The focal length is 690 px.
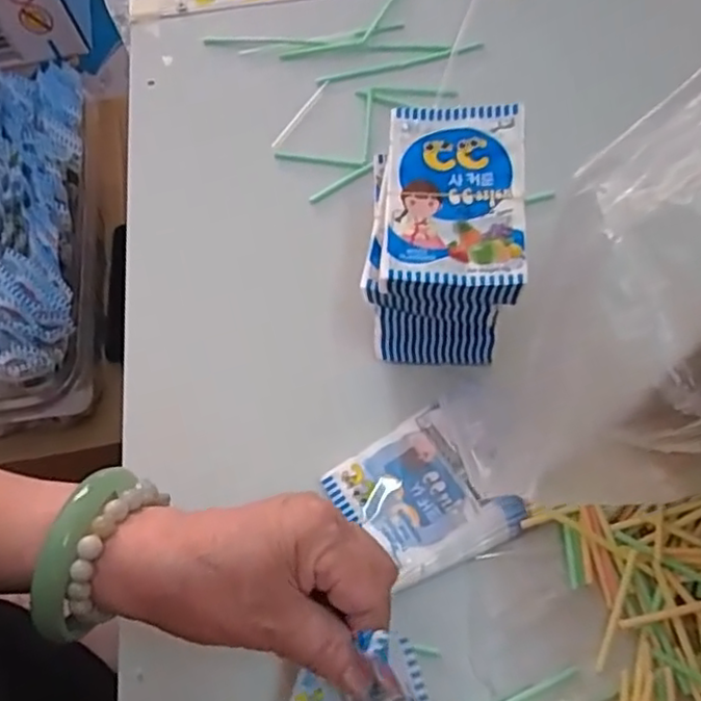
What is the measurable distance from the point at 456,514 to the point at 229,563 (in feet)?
0.436

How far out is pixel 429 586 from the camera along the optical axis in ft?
1.180

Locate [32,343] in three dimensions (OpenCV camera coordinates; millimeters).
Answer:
(-235, -5, 509)

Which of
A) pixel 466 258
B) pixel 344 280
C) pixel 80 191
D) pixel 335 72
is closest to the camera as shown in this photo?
pixel 466 258

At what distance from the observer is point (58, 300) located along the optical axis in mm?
535

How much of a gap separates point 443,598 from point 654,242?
0.226m

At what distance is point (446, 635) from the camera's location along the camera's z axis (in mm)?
350

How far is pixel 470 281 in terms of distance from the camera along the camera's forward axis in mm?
326

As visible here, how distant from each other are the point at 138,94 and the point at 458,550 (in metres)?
0.387

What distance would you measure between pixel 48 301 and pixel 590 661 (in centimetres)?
44.6

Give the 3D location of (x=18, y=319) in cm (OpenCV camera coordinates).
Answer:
(-25.2, -2.3, 52.1)

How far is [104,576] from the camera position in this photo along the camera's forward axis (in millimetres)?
281

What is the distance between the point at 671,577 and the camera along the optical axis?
1.121 feet

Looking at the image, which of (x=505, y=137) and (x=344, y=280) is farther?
(x=344, y=280)

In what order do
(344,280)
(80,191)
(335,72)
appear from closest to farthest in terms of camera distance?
(344,280), (335,72), (80,191)

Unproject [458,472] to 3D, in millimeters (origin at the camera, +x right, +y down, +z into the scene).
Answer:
(58, 65, 368)

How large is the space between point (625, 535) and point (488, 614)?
0.267ft

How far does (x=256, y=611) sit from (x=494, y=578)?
0.136 m

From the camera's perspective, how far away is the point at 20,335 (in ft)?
1.672

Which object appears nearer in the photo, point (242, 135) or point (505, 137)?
point (505, 137)

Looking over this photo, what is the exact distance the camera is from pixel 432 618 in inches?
13.94

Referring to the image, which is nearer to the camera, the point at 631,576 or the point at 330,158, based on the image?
the point at 631,576

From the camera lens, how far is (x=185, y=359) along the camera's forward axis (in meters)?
0.450
